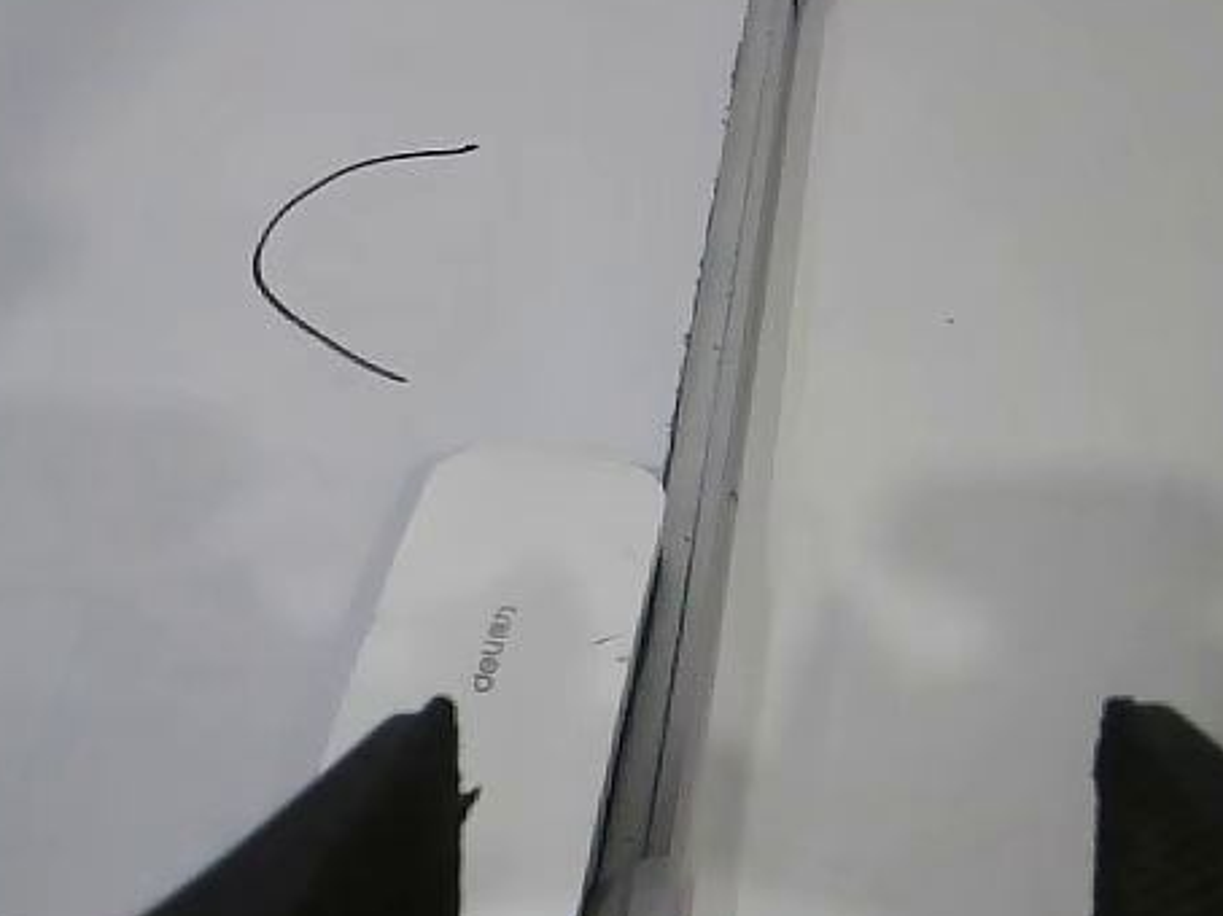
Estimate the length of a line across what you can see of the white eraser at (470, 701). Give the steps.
True span ≈ 6.3 cm
Opposite edges: (354, 678), (618, 732)
Span in the image = √((618 - 354)² + (732 - 678)²) = 269 px
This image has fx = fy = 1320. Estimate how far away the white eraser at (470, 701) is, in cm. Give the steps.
Distance = focal length × true span / span in the image = 1320 × 6.3 / 269 = 30.9 cm
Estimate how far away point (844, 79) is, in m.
0.50
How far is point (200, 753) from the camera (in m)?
0.33
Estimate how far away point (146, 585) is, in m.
0.36
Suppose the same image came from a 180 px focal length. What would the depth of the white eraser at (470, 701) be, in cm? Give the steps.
Distance = focal length × true span / span in the image = 180 × 6.3 / 269 = 4.2 cm
